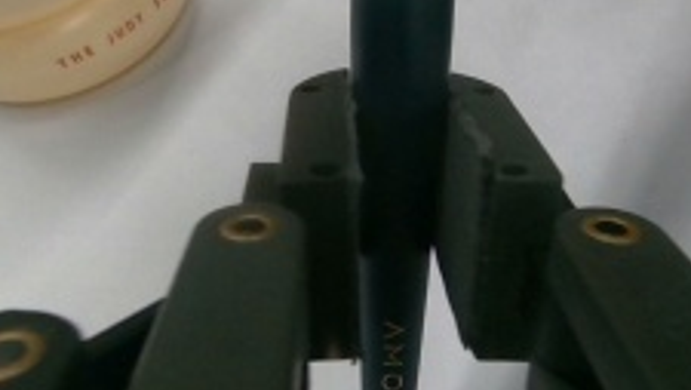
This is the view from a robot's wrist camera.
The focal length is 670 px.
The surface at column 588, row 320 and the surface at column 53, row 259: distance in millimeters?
I get 172 mm.
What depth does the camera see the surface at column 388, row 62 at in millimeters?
Looks like 100 mm.
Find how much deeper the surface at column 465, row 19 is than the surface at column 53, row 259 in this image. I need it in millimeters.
The surface at column 465, row 19 is 31 mm farther back.
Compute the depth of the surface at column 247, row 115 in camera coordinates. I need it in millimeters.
Around 220 mm.
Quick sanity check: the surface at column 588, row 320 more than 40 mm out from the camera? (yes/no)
yes
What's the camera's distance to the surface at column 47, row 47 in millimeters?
Roughly 210 mm from the viewpoint.
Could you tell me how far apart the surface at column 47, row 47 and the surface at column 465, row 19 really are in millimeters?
Straight line: 137 mm.
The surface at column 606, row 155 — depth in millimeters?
190 mm.
